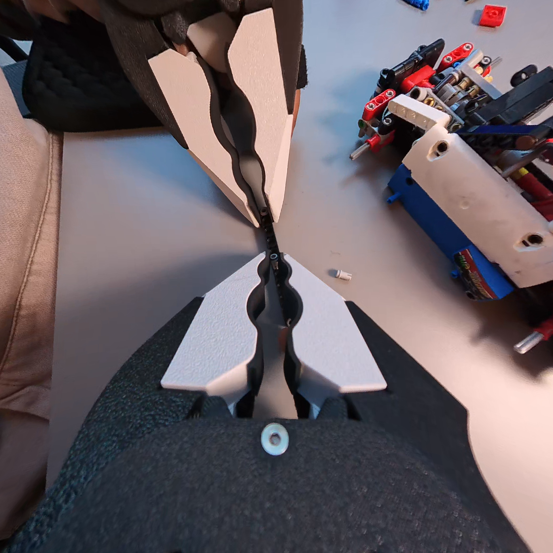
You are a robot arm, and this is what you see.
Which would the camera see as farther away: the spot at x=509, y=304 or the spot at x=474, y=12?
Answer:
spot at x=474, y=12
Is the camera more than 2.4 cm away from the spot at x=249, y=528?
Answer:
Yep
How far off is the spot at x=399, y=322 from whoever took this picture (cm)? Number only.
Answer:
15.2
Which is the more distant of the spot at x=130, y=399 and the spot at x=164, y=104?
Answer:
spot at x=164, y=104
